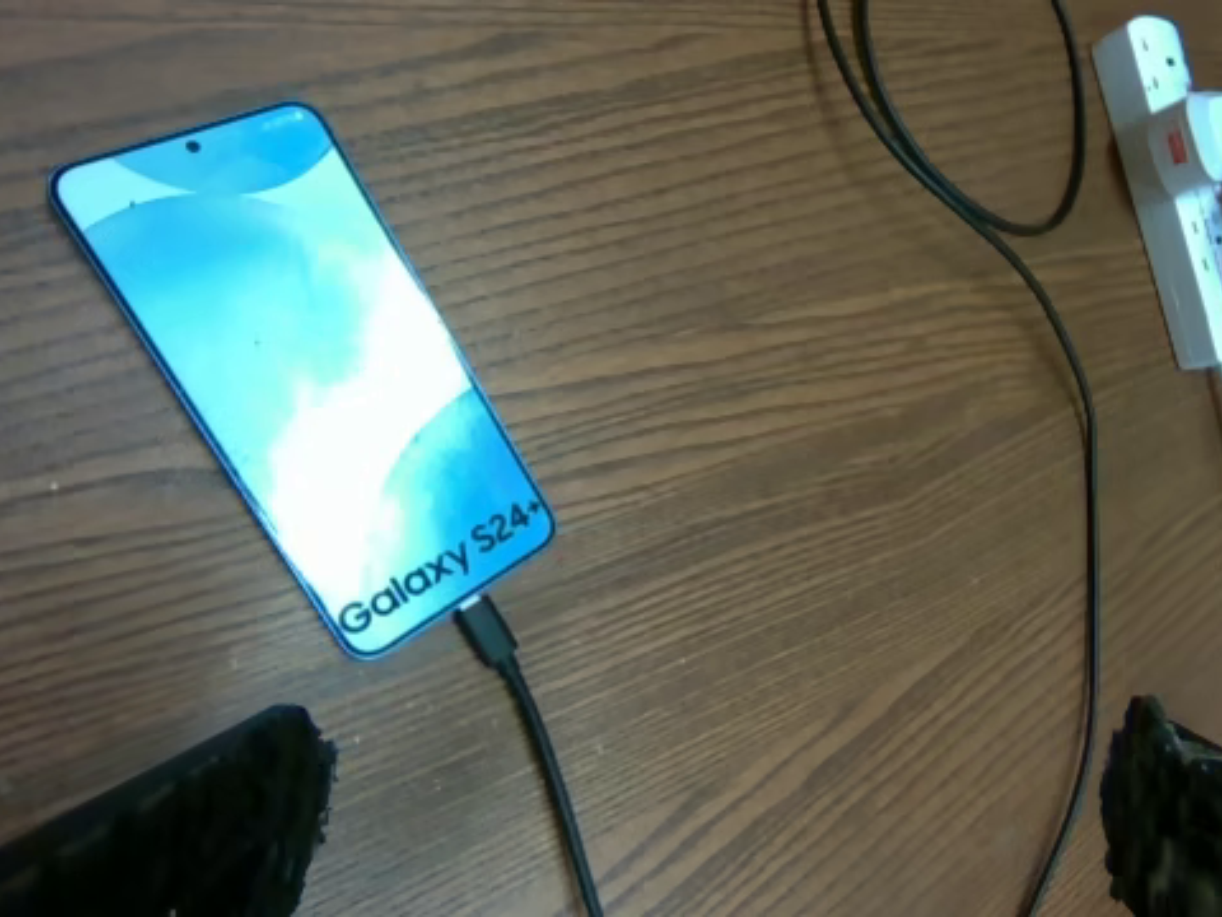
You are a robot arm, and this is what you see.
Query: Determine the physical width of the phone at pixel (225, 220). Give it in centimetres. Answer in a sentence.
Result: The estimated width of the phone at pixel (225, 220) is 7.6 centimetres.
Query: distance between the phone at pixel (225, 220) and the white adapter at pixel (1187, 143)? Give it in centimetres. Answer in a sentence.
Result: The white adapter at pixel (1187, 143) lies at a distance from the phone at pixel (225, 220) of about 45.7 centimetres.
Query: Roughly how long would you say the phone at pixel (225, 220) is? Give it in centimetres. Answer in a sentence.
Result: The estimated length of the phone at pixel (225, 220) is 15.7 centimetres.
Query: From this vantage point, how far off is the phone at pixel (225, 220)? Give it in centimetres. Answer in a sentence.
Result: The scene depth at the phone at pixel (225, 220) is 23.6 centimetres.
